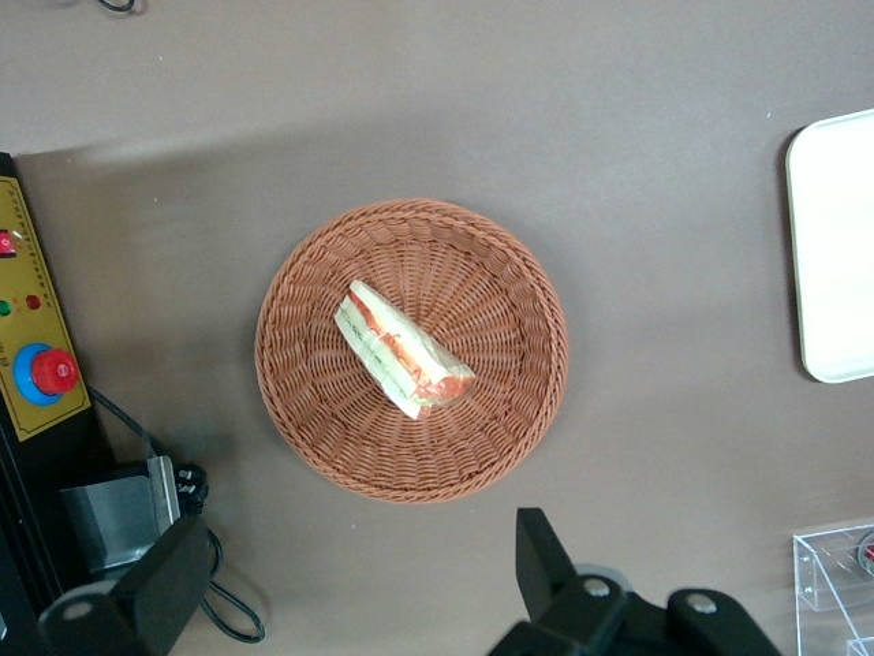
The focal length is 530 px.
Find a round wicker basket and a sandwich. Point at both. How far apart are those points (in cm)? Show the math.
Round wicker basket: at (309, 410), depth ≈ 53.9 cm
Sandwich: at (402, 353), depth ≈ 44.6 cm
Difference in the image plane ≈ 11.9 cm
Depth difference = 53.9 − 44.6 = 9.3 cm
Straight-line distance = √(difference in the image plane² + depth difference²) = √(11.9² + 9.3²) = 15.1 cm
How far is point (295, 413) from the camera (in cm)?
52.7
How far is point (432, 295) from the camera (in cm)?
52.7
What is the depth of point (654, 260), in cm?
53.9
